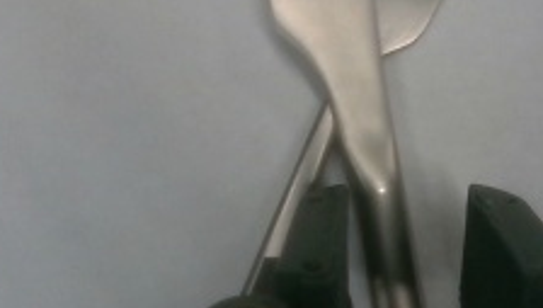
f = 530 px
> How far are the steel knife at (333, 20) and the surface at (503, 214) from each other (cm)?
4.4
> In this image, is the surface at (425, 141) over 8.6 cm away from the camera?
yep
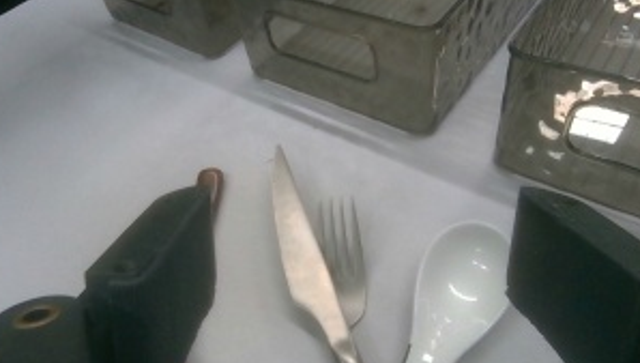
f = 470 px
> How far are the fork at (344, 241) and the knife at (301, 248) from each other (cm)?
2.7
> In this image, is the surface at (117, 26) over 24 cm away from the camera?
yep
